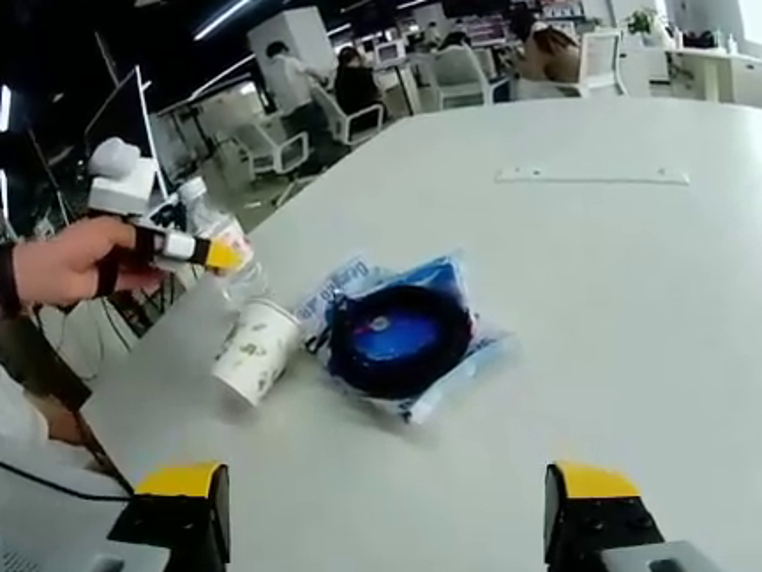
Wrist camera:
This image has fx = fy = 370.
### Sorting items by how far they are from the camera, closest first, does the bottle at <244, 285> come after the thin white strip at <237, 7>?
No.

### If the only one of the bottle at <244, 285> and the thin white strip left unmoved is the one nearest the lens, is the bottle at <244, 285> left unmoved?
Yes.

